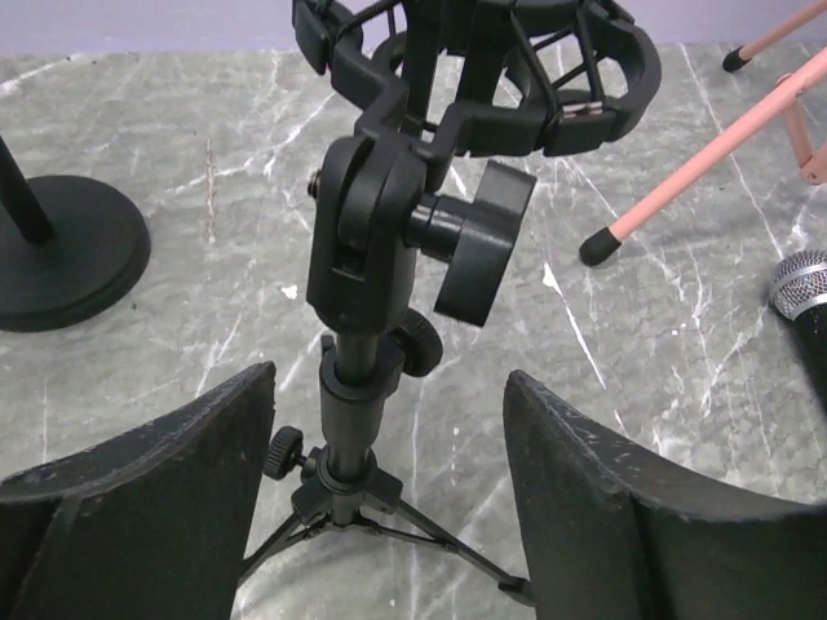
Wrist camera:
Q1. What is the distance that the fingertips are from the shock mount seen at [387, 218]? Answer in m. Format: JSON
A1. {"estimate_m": 0.065}

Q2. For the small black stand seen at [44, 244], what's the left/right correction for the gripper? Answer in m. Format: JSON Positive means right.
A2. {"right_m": -0.216}

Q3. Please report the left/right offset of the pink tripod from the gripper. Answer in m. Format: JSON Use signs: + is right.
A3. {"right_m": 0.320}

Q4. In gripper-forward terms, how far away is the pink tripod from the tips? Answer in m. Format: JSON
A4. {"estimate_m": 0.282}

